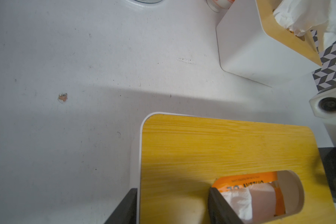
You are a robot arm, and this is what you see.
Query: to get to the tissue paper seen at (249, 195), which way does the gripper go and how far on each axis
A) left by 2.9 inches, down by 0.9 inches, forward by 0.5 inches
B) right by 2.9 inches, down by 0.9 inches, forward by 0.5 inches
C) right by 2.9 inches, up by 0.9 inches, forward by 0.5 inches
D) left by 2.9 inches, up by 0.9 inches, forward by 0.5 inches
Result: B) right by 2.9 inches, down by 0.9 inches, forward by 0.5 inches
